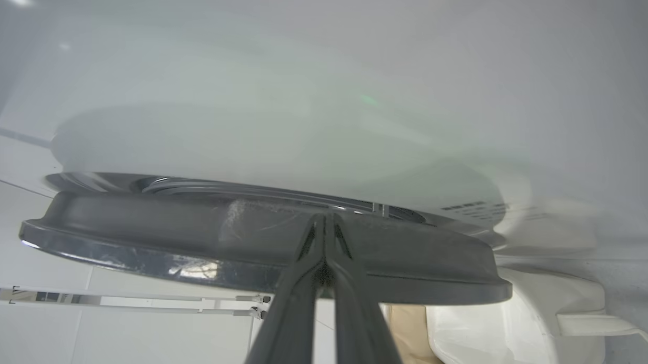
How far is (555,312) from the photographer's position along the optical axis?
31.0cm

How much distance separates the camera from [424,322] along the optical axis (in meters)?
0.55

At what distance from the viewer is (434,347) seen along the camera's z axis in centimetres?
52.0

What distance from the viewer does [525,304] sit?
12.38 inches

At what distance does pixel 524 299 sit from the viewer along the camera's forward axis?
315 mm

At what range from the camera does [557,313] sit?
12.15 inches

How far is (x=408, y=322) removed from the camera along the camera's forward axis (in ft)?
1.79
